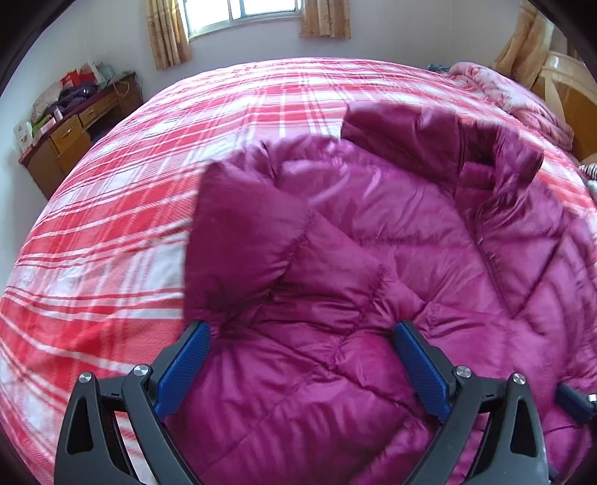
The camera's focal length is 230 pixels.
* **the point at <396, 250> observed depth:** 12.7cm
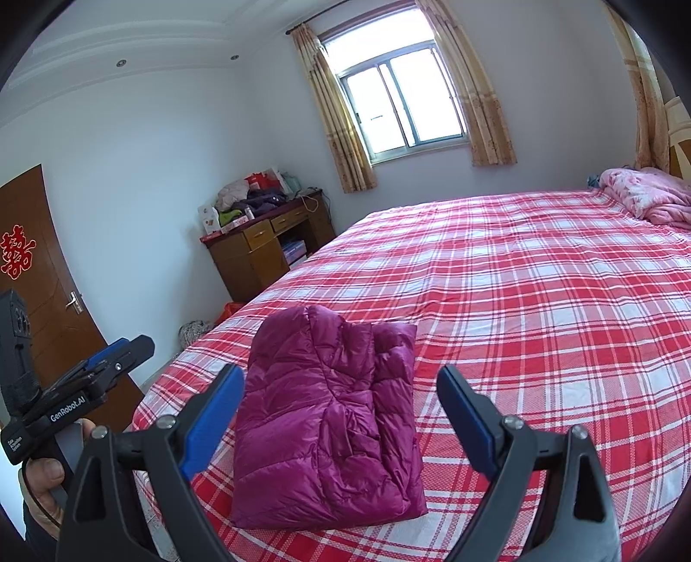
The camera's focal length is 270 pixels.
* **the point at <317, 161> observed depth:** 222.0cm
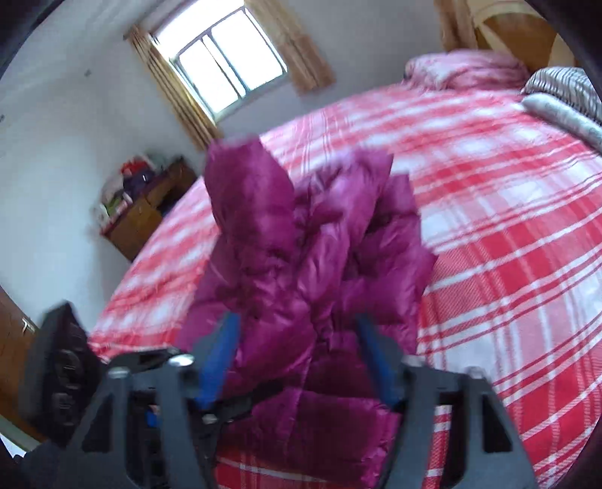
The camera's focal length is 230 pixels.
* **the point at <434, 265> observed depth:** 20.6cm
